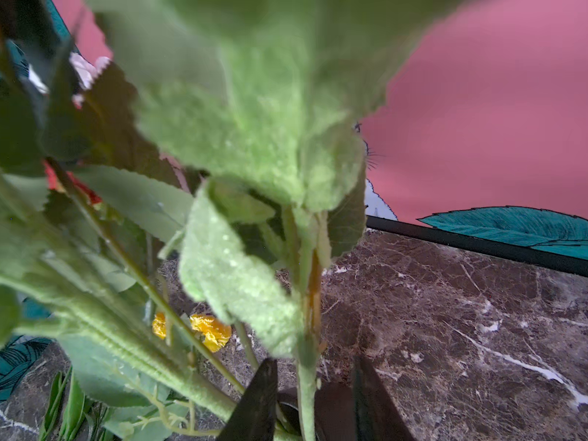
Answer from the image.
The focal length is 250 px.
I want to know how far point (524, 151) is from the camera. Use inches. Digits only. 10.3
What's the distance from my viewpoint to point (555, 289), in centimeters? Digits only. 30.7
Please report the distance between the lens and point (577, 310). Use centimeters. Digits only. 28.9
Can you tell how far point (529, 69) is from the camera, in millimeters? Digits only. 208
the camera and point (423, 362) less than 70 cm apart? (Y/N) Y
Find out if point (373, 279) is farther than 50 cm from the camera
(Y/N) N
